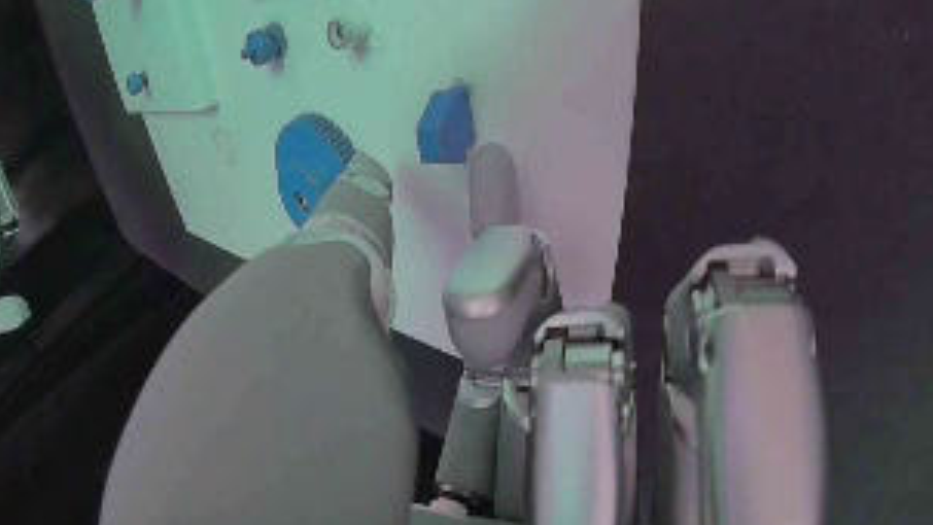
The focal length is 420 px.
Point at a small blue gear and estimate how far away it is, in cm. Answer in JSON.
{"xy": [313, 152], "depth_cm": 18.4}
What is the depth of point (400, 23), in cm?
14.3
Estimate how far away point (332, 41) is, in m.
0.146
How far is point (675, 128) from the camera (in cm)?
11.1
